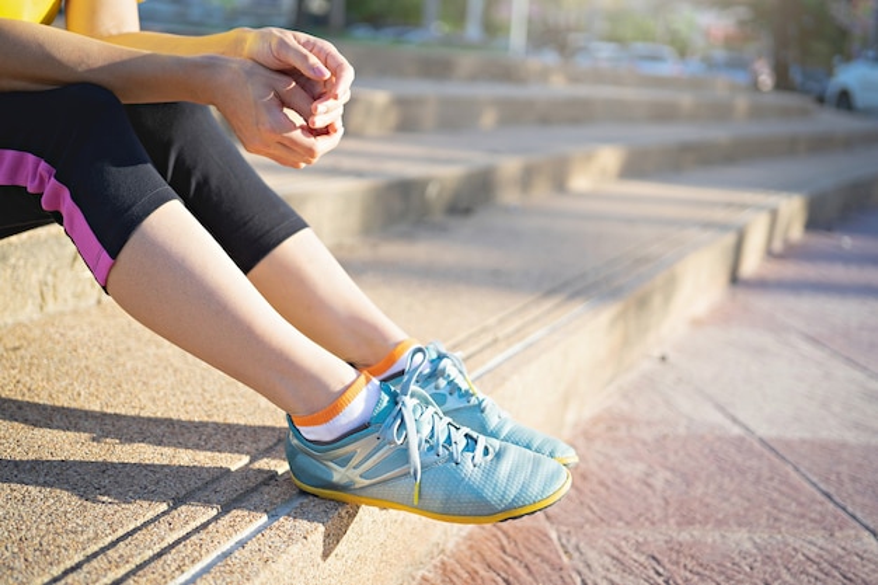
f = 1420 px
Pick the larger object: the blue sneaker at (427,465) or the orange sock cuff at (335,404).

blue sneaker

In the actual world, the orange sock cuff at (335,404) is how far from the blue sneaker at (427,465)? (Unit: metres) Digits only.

0.10

